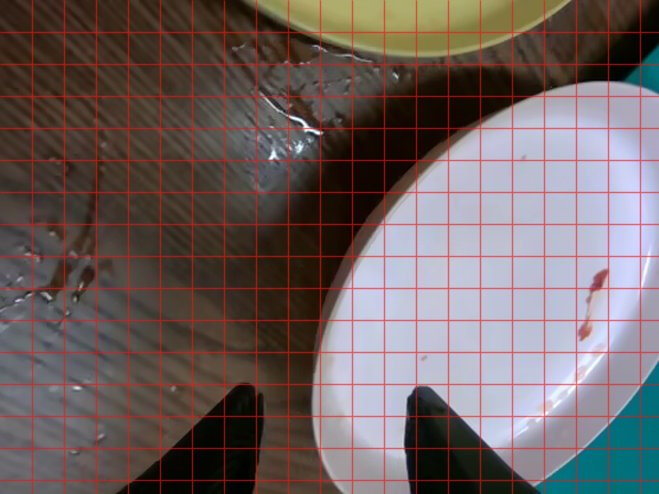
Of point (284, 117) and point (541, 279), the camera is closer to point (284, 117).
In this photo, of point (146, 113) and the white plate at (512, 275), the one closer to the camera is point (146, 113).
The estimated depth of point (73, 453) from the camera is 16.5 cm.
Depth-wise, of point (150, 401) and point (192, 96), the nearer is point (192, 96).
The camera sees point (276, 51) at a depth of 14.4 cm.
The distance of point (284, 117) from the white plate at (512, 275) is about 11.4 cm.
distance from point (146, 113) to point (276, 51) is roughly 4.6 cm
